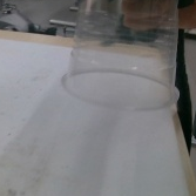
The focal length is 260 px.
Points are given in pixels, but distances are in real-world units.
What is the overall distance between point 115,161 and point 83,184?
5.0 cm

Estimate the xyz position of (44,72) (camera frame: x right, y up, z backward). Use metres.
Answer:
(-0.099, 0.047, -0.455)

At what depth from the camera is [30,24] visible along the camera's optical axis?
6.517 ft

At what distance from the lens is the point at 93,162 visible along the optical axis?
0.281 m

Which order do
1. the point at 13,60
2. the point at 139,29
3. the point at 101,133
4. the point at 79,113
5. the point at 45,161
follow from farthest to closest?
the point at 13,60 → the point at 79,113 → the point at 101,133 → the point at 45,161 → the point at 139,29

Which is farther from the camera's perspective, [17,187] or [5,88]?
[5,88]

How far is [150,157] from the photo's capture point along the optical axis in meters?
0.301

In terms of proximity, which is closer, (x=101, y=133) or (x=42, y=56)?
(x=101, y=133)

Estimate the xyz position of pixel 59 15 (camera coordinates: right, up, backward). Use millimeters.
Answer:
(-455, 961, -2914)

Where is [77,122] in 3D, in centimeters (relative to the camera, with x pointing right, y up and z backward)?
(-2.7, -3.3, -34.0)

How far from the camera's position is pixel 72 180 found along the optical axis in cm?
25.6

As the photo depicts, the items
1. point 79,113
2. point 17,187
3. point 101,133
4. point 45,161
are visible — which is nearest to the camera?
point 17,187

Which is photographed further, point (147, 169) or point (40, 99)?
point (40, 99)

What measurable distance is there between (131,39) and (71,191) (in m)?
0.170

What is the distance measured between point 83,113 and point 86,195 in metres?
0.136

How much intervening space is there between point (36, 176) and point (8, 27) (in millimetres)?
1927

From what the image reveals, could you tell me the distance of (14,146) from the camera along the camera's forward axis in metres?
0.285

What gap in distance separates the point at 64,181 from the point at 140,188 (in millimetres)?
75

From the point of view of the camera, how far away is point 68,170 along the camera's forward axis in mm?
266

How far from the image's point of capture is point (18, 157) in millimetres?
270

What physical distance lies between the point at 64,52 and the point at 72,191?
36.5cm

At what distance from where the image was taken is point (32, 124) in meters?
0.322

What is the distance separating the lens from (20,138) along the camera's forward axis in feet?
0.979
